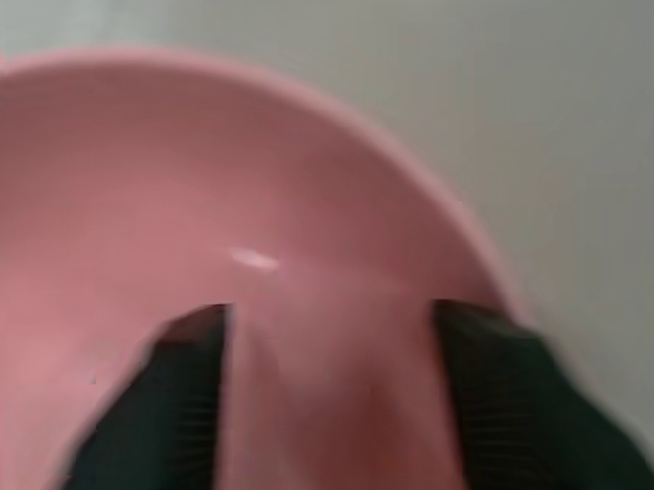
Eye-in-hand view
Euclidean the point at column 445, row 309–the point at column 186, row 377 (inches): 1.7
Euclidean the point at column 80, row 457–the point at column 442, row 309 (inches): 2.2
distance camera to the point at column 261, row 249 (inches): 4.5
closest between the point at column 80, row 457 and the point at column 442, row 309: point at column 80, row 457
the point at column 445, row 309 distance from viewpoint (inches): 3.6
